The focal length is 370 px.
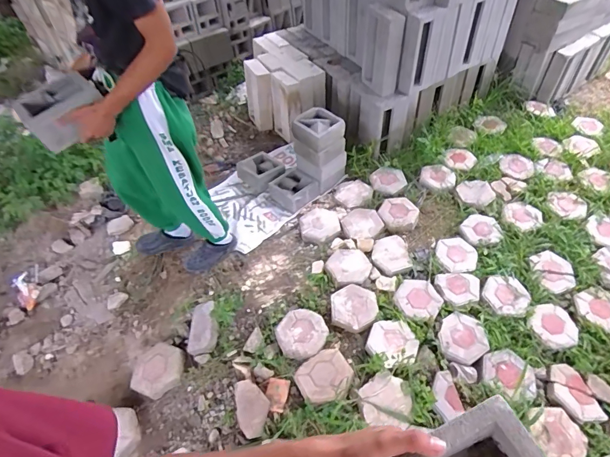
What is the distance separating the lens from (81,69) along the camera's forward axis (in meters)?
1.127

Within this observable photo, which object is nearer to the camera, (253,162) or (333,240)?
(333,240)

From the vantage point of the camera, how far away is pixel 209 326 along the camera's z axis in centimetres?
157.0

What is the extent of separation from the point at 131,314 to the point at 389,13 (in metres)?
1.908

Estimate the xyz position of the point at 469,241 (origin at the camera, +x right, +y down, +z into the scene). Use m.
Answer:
(0.830, 0.065, 1.807)

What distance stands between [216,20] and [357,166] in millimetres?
1348

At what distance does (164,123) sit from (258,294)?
84.5 cm

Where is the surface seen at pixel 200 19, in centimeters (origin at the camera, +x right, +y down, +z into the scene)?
(-63.1, -128.4, 237.3)

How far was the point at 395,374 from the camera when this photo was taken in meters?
1.390

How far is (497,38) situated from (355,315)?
78.38 inches

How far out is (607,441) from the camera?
1.200 m

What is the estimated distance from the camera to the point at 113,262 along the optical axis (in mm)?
1933

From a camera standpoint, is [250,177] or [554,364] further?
[250,177]

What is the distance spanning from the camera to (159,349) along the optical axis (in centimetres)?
162.7

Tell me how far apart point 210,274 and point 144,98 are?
93.0cm

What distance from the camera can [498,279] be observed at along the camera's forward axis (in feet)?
5.365

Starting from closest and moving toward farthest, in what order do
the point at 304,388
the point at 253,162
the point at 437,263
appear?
the point at 304,388 → the point at 437,263 → the point at 253,162

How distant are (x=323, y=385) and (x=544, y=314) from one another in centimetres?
99.9

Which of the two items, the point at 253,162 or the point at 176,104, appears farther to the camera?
the point at 253,162

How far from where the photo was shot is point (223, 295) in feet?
5.595

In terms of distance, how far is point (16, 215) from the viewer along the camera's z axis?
1961 mm

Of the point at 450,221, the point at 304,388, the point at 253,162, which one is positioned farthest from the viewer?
the point at 253,162

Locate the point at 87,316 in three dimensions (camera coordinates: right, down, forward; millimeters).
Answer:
(-972, 401, 1800)
